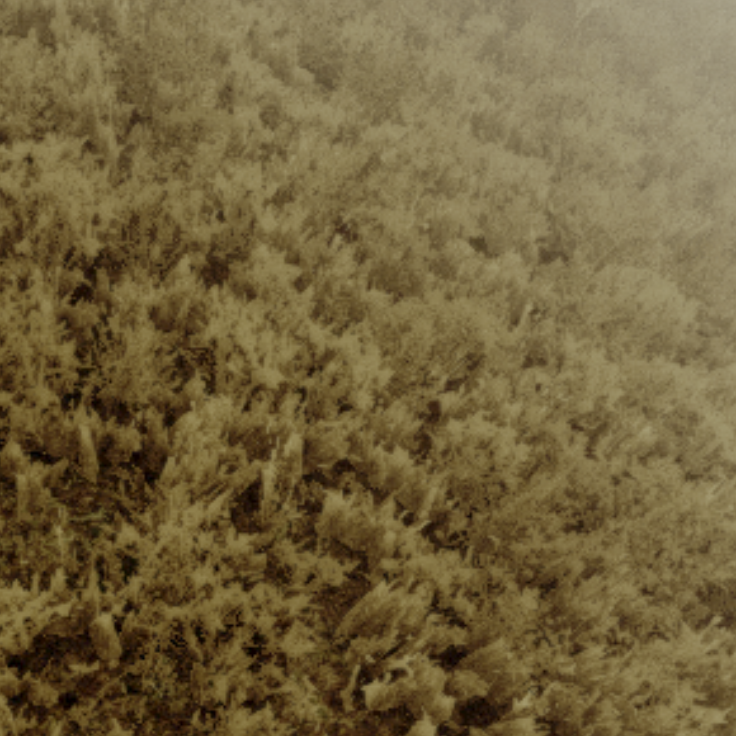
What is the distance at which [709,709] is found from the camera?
12.9ft

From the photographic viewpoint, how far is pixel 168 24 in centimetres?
563

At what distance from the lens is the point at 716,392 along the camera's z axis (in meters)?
6.05

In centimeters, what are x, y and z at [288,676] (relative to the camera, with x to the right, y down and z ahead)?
(-35, 137, 341)

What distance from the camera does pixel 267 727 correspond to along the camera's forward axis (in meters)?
3.09

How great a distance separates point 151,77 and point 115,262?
1696mm

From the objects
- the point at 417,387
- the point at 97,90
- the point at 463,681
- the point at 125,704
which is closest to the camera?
the point at 125,704

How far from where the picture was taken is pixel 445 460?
4.52 metres

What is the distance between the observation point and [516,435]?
14.3 ft

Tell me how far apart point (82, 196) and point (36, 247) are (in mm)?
440

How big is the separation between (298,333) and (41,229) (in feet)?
4.81

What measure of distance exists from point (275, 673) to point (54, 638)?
0.93 m

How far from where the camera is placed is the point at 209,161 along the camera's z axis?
510cm

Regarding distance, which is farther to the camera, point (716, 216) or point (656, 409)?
point (716, 216)

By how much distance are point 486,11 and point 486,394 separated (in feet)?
20.8

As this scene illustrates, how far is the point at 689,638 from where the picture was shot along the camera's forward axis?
4134 millimetres

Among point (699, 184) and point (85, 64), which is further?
point (699, 184)

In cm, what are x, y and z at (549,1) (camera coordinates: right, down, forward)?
(184, -379, 972)

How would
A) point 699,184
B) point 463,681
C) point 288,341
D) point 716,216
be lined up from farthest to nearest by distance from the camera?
1. point 699,184
2. point 716,216
3. point 288,341
4. point 463,681

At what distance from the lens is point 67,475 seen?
12.0ft

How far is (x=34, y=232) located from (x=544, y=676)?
3344 millimetres

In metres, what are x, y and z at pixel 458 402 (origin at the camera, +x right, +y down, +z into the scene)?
(0.49, 0.23, 4.78)

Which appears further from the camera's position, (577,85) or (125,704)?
(577,85)
